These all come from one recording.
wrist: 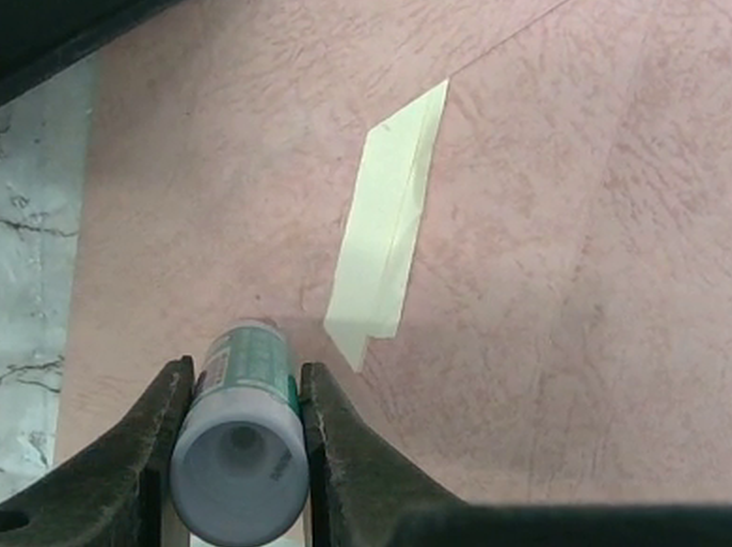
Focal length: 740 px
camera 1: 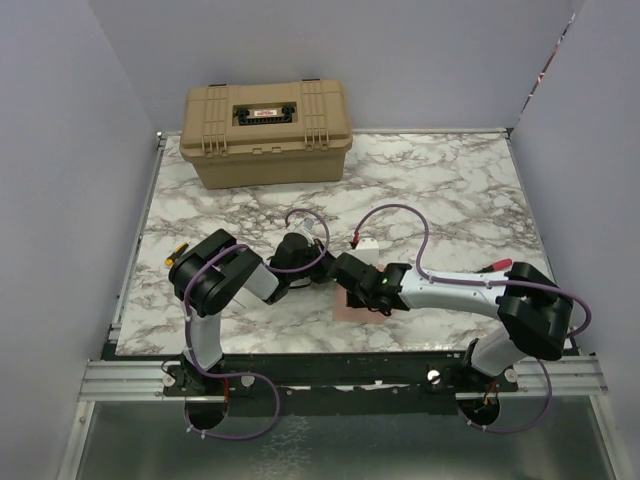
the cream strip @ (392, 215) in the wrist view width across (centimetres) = 1.6
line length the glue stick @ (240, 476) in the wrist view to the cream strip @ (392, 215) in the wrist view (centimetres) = 7.9
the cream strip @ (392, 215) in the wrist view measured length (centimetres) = 6.1
